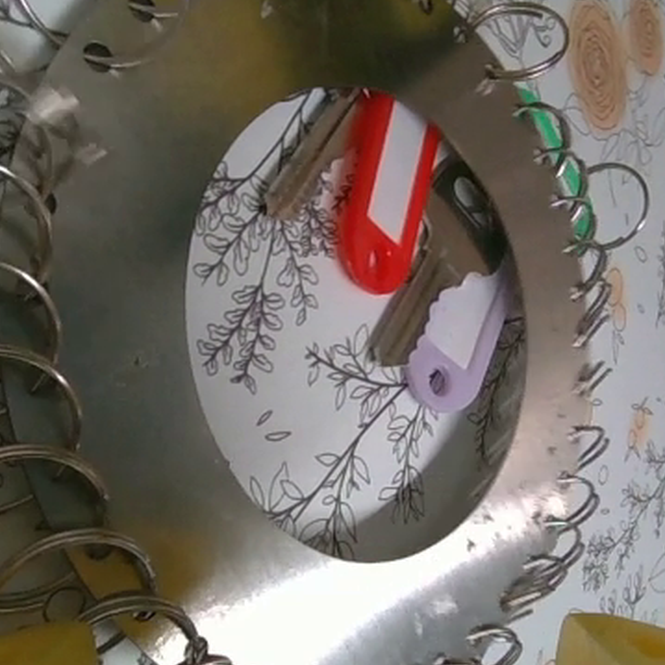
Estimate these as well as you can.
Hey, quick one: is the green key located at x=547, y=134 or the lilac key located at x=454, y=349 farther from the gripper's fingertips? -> the green key
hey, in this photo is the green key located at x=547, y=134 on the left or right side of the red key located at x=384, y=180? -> right
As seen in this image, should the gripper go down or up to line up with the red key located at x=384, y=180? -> up
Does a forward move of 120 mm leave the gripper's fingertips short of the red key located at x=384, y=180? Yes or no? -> no
